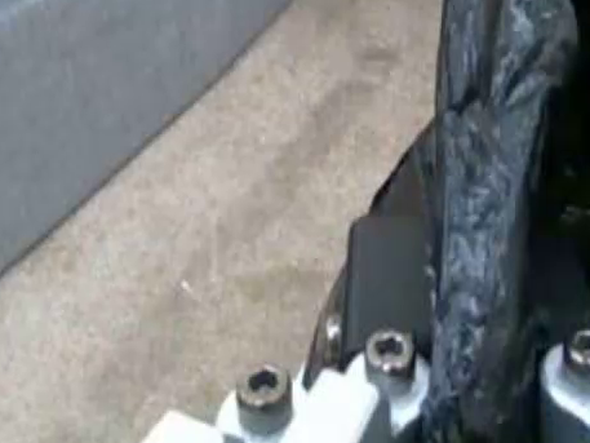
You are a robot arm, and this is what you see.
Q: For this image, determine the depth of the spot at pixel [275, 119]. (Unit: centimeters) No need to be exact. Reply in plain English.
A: The spot at pixel [275, 119] lies at roughly 75 centimeters from the camera.
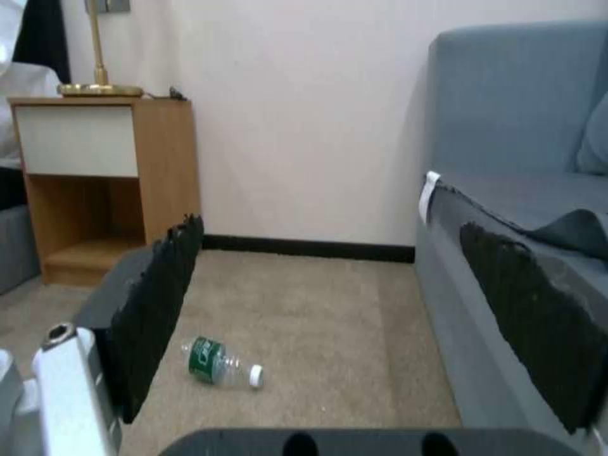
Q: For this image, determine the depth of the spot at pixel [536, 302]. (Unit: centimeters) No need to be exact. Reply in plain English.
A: The spot at pixel [536, 302] lies at roughly 8 centimeters from the camera.
